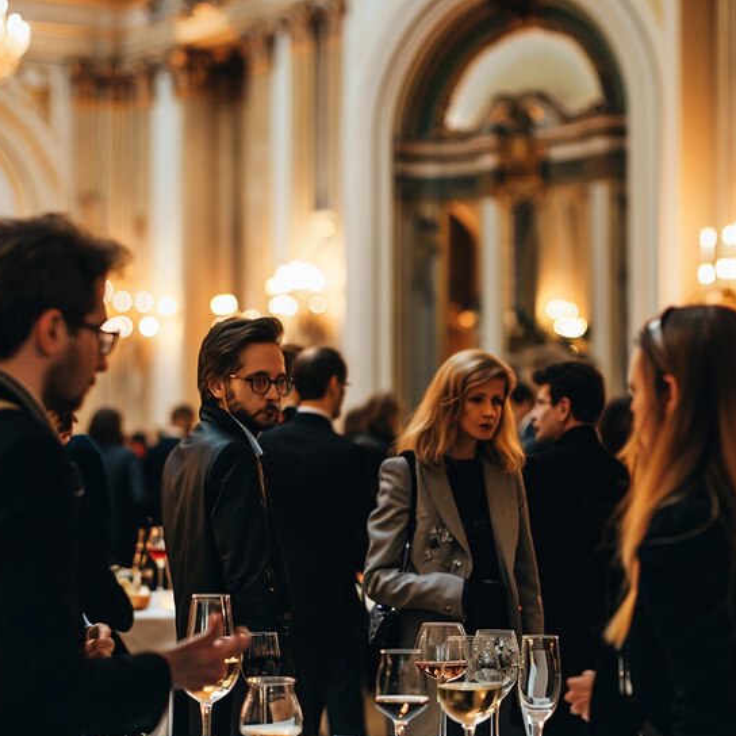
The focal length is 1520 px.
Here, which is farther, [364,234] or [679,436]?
[364,234]

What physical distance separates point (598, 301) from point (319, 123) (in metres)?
3.65

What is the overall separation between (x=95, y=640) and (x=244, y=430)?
1347 mm

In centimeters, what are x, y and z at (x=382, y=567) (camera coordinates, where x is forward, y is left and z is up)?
(451, -4, -59)

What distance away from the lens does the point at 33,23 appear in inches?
676

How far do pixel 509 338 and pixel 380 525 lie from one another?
8599mm

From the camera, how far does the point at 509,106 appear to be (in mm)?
13138

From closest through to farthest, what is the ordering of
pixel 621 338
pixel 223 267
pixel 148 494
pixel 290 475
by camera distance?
pixel 290 475
pixel 148 494
pixel 621 338
pixel 223 267

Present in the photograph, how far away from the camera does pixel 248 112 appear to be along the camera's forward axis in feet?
52.5

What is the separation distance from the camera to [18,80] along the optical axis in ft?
56.8

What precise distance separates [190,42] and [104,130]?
1.86m

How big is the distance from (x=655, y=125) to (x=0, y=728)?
9694 millimetres

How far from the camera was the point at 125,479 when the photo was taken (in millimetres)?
8924

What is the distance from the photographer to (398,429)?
7907 mm

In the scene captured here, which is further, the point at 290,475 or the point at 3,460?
the point at 290,475

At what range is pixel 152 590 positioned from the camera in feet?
23.1

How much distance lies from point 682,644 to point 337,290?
38.5ft

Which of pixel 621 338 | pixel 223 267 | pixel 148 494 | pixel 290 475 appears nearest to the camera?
pixel 290 475

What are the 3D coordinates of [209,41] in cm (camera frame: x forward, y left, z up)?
(1602, 168, 344)

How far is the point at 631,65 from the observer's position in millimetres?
11513

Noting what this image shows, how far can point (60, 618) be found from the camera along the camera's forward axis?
7.09 ft

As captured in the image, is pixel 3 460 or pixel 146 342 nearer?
pixel 3 460

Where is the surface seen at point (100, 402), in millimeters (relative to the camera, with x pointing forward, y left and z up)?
(17200, 3027, -391)
